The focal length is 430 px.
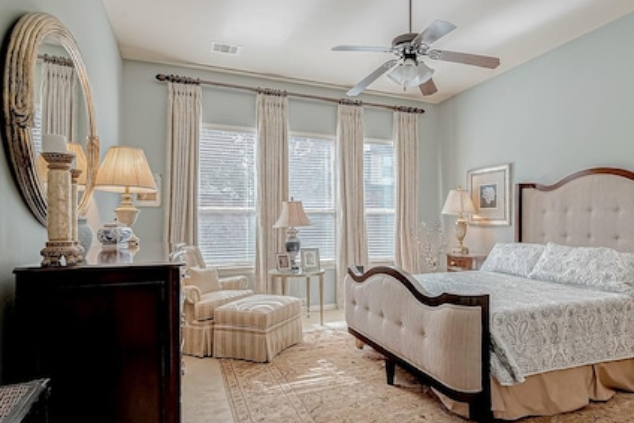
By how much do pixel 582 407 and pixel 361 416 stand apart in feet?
4.75

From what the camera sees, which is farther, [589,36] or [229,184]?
[229,184]

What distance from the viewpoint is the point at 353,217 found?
5916 mm

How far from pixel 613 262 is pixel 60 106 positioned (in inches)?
147

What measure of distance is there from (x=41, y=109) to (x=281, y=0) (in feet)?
7.74

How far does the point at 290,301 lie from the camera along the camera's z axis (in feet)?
13.9

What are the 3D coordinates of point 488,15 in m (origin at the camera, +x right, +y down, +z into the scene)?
(1.57, -1.77, 3.81)

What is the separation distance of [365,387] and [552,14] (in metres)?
3.64

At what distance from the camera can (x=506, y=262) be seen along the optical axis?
13.4ft

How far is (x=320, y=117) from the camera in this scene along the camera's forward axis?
597 cm

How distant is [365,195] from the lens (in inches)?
244

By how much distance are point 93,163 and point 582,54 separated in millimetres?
4444

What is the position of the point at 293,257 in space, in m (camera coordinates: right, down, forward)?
(-0.25, 0.58, 5.26)

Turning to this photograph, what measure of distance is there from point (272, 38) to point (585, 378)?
13.5 ft

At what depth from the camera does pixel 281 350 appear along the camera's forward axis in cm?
401

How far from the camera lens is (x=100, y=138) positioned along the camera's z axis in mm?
3792

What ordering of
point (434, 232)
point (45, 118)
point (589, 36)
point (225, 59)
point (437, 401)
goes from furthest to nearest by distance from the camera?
point (434, 232), point (225, 59), point (589, 36), point (437, 401), point (45, 118)

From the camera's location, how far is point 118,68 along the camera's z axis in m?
5.05

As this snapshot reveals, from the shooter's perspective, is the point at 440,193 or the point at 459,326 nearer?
the point at 459,326

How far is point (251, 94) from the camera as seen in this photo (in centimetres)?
572

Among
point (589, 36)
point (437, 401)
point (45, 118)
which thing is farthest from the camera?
point (589, 36)

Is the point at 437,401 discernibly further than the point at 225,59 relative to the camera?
No

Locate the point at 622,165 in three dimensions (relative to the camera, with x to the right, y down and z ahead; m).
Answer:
(2.85, -0.43, 3.64)
